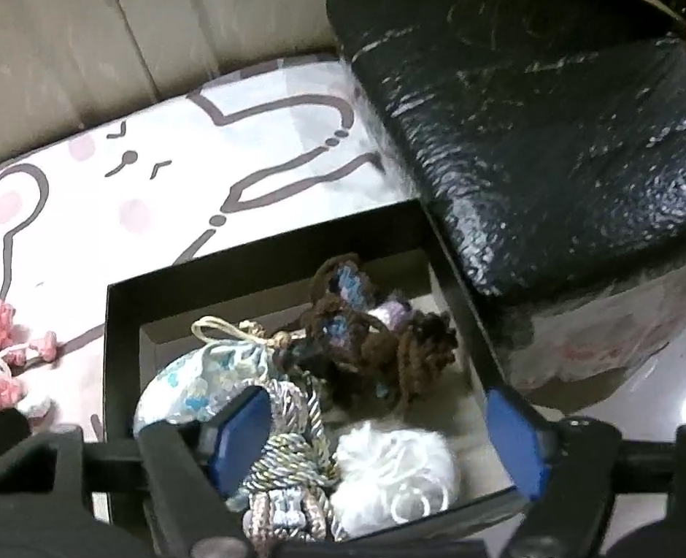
Q: I want to know how far the tassel at [292, 456] is from the camera. I need it in meters. Round it.
A: Looks like 0.25 meters.
Q: Check whether the distance from the camera to the white pompom at [398, 467] is below 0.12 meters.
A: No.
Q: Guess how far the point at [347, 162] is from the lens. I need it in meters. Round it.
A: 0.43 meters or so.
Q: Say the depth of the box at [120, 339]. I need it in meters. Round it.
A: It's about 0.30 meters away.
Q: How far does the box at [120, 339] sit from the white pompom at [398, 467], in meters? Round it.
A: It's about 0.18 meters.
